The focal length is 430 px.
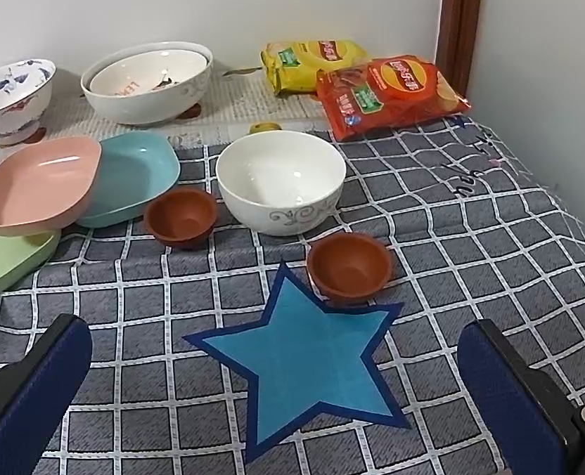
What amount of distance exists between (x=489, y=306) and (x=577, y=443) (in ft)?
1.026

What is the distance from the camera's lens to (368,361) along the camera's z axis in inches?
12.70

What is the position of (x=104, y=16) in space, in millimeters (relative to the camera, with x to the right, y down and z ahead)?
(-303, -351, 583)

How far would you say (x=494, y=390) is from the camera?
92 millimetres

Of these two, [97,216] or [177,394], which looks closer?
[177,394]

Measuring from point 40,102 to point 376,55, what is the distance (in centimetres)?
58.4

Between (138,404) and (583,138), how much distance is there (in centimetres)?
61.6

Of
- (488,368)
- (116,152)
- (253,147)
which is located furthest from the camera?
(116,152)

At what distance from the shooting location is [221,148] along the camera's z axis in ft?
1.700

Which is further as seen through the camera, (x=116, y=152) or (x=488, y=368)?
(x=116, y=152)

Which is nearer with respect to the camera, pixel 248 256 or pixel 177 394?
pixel 177 394

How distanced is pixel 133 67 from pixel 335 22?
0.352 m

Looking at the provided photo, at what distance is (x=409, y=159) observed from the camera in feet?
1.667

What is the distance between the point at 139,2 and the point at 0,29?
0.252 metres

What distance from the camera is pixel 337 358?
325 mm

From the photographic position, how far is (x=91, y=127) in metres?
0.573

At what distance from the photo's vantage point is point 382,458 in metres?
0.268

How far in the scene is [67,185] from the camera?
422 millimetres

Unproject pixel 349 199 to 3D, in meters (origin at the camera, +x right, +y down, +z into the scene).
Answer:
(0.060, -0.039, 0.456)

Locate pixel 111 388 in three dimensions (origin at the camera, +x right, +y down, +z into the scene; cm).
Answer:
(-13.9, 12.0, 30.2)

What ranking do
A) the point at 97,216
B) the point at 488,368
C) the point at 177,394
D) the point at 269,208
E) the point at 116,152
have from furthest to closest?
the point at 116,152, the point at 97,216, the point at 269,208, the point at 177,394, the point at 488,368

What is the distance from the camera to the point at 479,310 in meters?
0.351

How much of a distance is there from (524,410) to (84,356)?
10.7 centimetres
